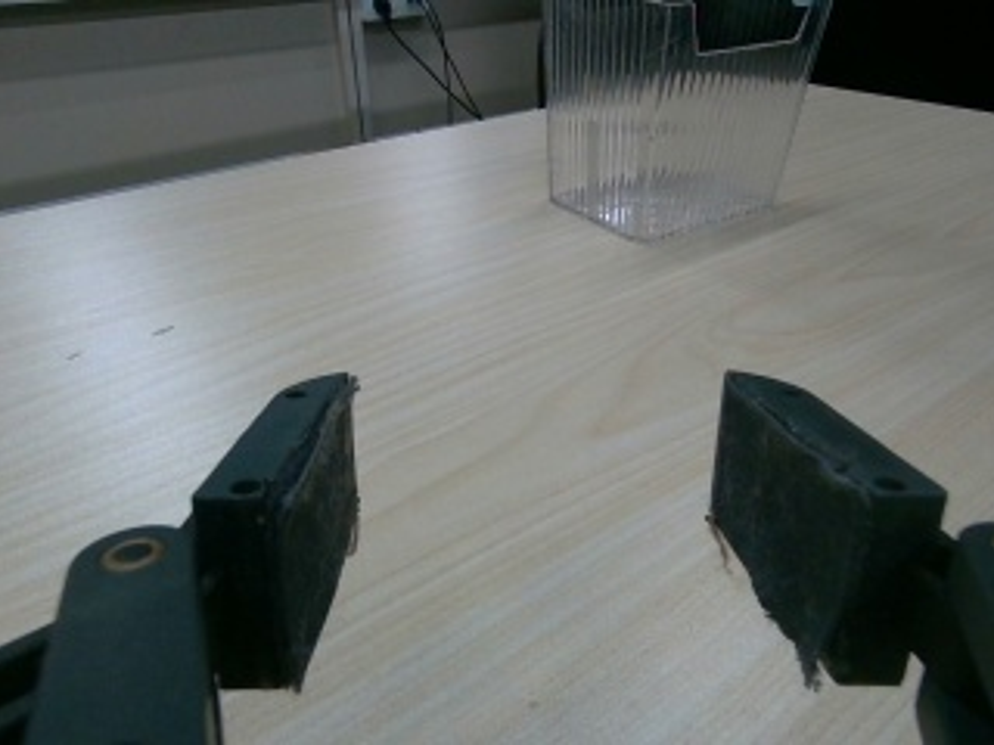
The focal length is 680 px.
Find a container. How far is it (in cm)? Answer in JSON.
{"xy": [675, 72], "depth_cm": 27.9}
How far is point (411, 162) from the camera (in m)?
0.446
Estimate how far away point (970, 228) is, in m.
0.333
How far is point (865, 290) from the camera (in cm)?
28.2
